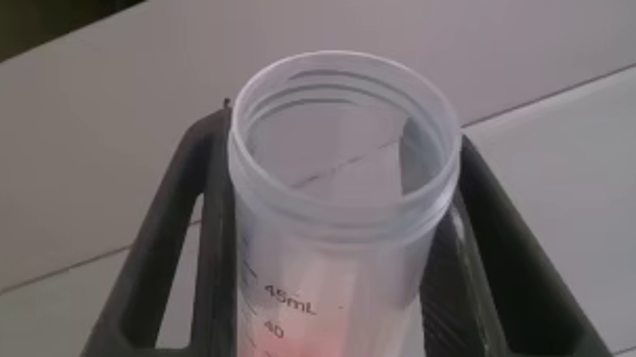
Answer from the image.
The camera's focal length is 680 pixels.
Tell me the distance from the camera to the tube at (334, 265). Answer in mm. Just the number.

100

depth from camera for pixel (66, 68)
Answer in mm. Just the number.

1220

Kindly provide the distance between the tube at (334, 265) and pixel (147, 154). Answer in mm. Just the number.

1140

